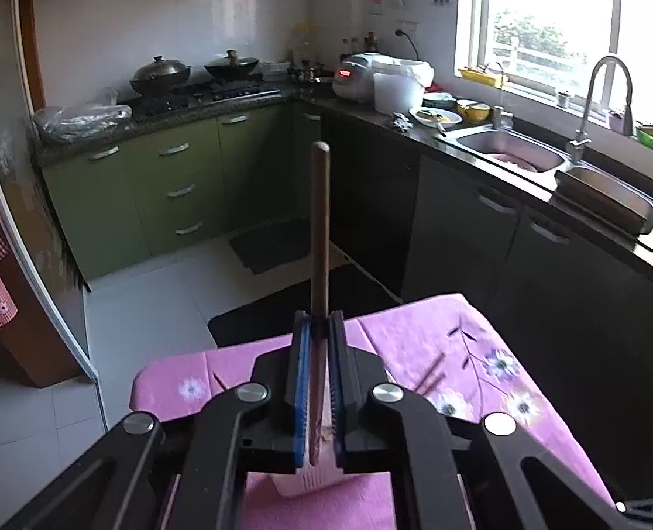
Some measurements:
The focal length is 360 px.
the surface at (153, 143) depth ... 1459 mm
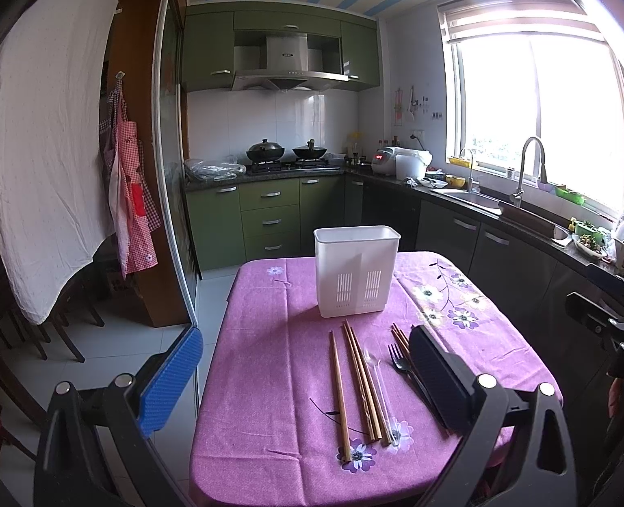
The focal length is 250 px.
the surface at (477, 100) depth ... 1294 mm
